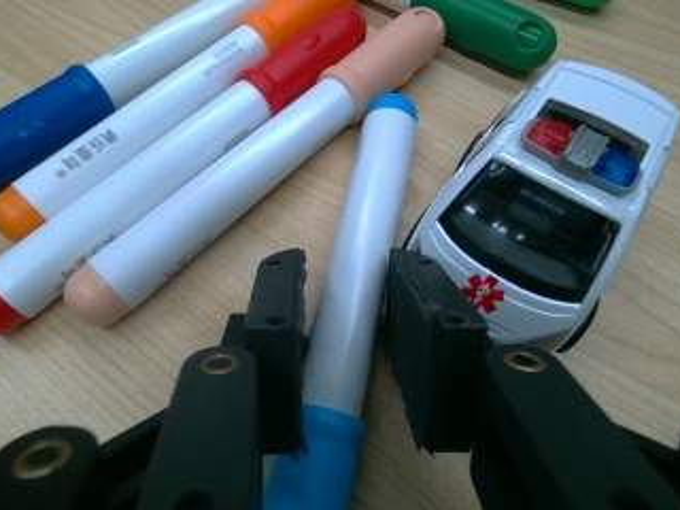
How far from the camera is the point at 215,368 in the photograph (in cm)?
6.5

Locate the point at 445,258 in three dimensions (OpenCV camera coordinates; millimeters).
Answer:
(21, 1, 97)

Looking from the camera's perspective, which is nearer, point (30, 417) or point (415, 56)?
point (30, 417)

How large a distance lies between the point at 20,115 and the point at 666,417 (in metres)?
0.175

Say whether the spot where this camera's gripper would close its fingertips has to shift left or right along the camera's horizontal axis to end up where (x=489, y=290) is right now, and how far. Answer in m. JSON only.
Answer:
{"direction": "right", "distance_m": 0.029}

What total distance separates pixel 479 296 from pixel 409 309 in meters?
0.021

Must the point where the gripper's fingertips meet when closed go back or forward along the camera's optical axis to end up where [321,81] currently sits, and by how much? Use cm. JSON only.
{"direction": "forward", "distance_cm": 2.4}

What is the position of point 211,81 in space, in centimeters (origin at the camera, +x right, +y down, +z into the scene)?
(-3.8, -5.1, 13.3)

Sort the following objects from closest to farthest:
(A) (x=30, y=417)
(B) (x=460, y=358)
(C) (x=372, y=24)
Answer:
(B) (x=460, y=358), (A) (x=30, y=417), (C) (x=372, y=24)

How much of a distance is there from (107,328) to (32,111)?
63mm

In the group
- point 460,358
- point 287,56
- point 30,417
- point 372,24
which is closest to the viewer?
point 460,358

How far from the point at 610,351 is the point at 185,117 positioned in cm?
12.5

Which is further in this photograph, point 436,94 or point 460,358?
point 436,94

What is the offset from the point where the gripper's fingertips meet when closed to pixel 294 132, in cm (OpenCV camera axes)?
(-1.3, -4.2, 1.2)

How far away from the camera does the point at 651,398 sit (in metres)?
0.110

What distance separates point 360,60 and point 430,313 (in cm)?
9.3

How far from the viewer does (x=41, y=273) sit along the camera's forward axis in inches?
4.06

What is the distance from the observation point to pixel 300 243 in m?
0.122

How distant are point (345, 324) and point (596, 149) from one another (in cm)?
5.6

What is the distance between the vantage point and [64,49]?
0.491ft

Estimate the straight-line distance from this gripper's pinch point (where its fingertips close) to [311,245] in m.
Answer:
0.017

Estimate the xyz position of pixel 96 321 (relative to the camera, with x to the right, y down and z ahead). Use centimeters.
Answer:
(-5.7, 1.6, 10.3)

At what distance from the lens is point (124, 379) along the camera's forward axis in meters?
0.103

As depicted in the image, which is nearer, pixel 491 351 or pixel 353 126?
pixel 491 351

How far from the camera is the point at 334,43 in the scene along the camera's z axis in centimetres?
14.3

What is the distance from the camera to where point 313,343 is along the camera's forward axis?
0.090m

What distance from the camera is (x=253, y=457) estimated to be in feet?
0.163
